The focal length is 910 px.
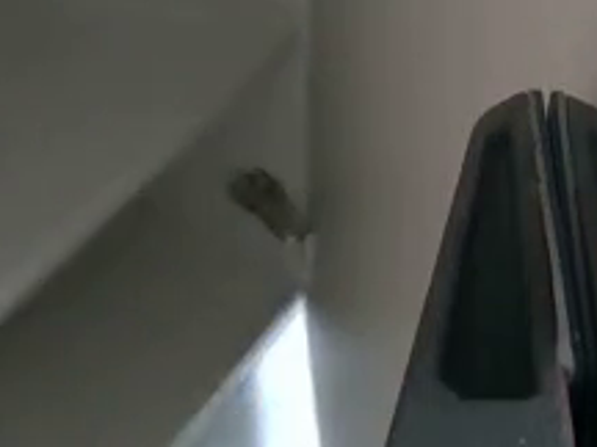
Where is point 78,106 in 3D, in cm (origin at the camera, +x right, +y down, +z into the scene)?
(-10.8, -6.1, 48.5)

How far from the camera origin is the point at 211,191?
2.182 ft

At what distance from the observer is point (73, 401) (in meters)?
0.685

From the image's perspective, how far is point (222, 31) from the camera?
1.697 feet

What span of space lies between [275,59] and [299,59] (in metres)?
0.018

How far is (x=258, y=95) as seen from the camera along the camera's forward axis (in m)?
0.545

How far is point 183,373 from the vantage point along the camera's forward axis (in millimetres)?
697

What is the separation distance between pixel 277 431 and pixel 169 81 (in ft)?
1.317

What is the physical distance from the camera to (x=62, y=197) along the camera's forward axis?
1.483ft

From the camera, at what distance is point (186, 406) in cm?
68.4

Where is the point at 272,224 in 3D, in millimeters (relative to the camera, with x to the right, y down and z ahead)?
(-15, 0, 650)

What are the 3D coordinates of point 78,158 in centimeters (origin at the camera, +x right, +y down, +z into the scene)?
(-10.3, -3.3, 46.6)

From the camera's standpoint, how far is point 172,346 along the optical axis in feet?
2.319

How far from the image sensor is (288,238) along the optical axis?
25.84 inches
